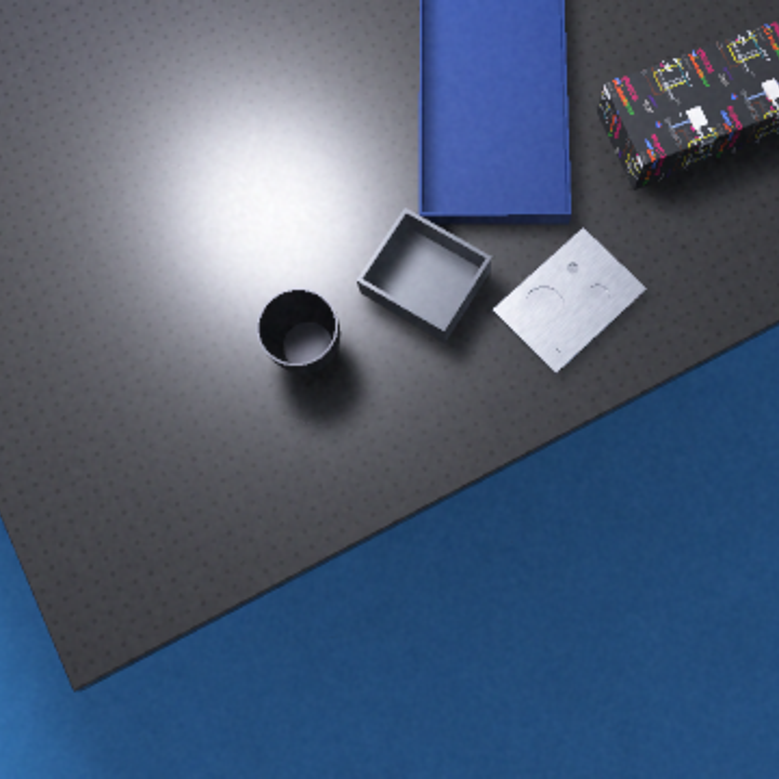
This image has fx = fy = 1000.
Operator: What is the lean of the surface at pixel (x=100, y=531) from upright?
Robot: 90 deg.
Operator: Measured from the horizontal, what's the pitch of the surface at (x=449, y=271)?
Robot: 0 deg.
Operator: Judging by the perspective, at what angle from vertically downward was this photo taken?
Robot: 14 deg.
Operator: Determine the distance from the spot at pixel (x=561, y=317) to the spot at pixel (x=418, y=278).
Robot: 159 millimeters.
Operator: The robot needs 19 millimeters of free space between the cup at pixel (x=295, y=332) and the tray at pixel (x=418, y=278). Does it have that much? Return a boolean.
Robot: True
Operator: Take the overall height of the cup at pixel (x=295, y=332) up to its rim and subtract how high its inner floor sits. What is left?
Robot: 68 millimeters.
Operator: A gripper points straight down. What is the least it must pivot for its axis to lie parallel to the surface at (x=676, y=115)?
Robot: 90 deg.
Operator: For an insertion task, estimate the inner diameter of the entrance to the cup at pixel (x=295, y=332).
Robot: 76 millimeters.
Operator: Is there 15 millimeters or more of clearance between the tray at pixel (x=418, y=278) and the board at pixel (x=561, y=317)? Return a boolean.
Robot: True
